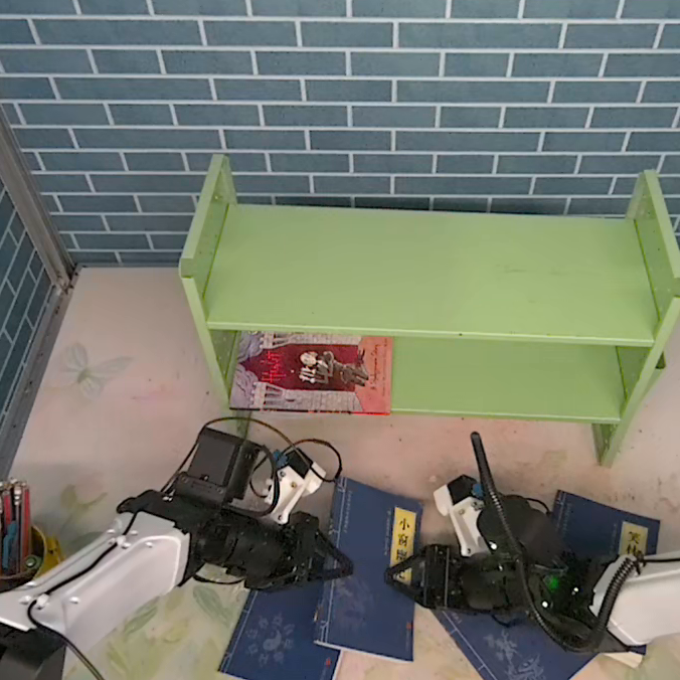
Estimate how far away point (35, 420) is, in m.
1.08
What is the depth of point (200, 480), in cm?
71.6
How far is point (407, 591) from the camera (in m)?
0.82
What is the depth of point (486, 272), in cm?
86.1
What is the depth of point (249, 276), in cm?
85.2
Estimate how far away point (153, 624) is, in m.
0.87
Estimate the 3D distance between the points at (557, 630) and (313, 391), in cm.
40.0
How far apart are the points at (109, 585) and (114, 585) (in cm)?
0.5
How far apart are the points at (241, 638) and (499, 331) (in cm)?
45.8
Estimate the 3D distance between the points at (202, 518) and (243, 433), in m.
0.39
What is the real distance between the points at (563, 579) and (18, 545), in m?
0.58
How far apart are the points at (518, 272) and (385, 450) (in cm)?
32.0
